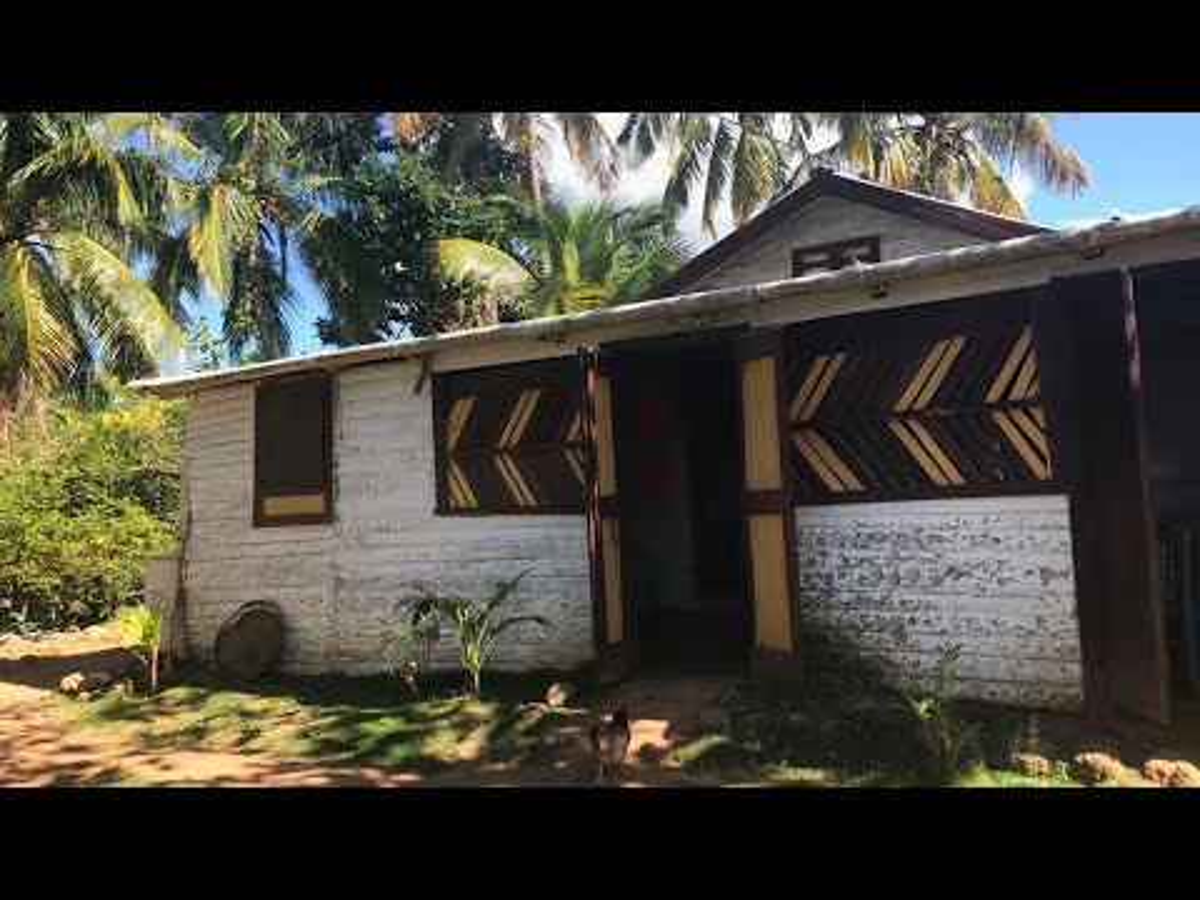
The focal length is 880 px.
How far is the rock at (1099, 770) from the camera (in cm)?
439.5
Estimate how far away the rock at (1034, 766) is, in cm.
451.6
